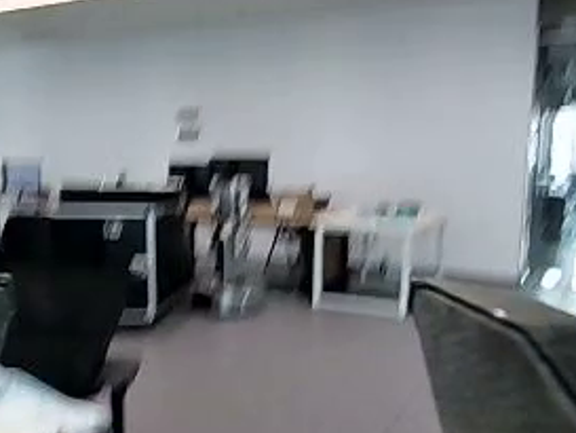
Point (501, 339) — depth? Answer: 7.6 cm.
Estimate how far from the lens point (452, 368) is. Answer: 8.7 cm.
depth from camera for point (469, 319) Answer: 8.3 cm.
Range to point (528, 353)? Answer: 7.2 cm.
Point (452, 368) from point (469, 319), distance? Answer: 0.9 cm.
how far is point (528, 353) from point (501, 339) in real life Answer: 0.5 cm.
